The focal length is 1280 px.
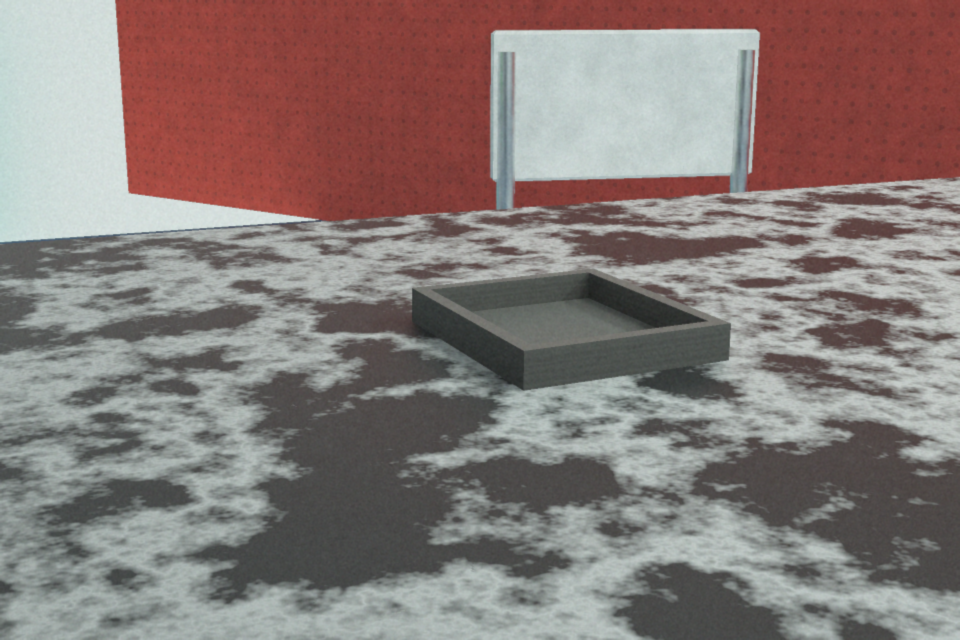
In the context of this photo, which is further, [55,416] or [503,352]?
[503,352]

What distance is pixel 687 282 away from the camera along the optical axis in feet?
1.972

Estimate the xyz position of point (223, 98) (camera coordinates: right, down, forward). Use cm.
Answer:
(-103.9, -89.7, 517.2)

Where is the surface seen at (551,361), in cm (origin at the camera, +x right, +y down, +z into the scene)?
(2.5, 1.4, 44.5)

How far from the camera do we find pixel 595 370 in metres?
0.454

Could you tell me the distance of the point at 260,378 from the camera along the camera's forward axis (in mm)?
456

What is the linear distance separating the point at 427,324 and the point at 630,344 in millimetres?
96

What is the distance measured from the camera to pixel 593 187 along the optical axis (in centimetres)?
430.3

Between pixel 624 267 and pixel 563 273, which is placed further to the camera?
pixel 624 267

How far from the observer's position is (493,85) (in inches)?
75.56

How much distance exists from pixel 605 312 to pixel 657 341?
0.074 m

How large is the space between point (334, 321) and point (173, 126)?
16.587 feet

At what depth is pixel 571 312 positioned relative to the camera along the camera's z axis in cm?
53.5

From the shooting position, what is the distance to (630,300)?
527 mm

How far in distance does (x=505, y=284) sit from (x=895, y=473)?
0.210 meters

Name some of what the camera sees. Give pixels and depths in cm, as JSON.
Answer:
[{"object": "tray", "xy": [568, 318], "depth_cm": 52.6}]

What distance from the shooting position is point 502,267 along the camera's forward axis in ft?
2.070
